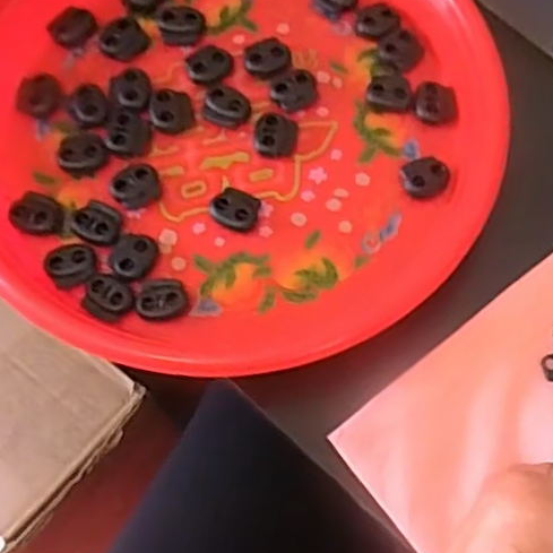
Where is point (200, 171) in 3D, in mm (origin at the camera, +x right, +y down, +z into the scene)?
(-33, -45, 361)

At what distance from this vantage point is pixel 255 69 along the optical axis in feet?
1.240

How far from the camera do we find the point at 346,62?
15.13 inches

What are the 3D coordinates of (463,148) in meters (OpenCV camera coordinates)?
(0.086, -0.057, 0.355)

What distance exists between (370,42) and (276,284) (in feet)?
0.430

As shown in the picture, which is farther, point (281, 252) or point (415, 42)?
point (415, 42)

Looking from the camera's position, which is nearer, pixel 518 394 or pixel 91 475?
pixel 518 394

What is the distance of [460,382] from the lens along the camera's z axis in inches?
12.11

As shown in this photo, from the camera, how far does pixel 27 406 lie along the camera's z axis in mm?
592

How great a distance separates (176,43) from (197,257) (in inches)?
4.39

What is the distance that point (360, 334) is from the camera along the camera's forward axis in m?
0.306

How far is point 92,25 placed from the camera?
0.399m

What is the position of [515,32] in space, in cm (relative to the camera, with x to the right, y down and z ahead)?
(11.6, -11.5, 37.9)

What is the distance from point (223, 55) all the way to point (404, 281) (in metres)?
0.142

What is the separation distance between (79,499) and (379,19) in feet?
1.333

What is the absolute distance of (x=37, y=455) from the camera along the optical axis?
1.892ft

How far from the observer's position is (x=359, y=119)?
36.7 centimetres

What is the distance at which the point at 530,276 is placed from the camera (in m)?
0.325

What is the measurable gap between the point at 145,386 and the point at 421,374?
0.337 m

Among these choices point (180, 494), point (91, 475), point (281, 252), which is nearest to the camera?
point (281, 252)

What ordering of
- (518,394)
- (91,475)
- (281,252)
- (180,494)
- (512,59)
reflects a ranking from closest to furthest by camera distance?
(518,394), (281,252), (512,59), (180,494), (91,475)

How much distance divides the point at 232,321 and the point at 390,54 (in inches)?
5.91
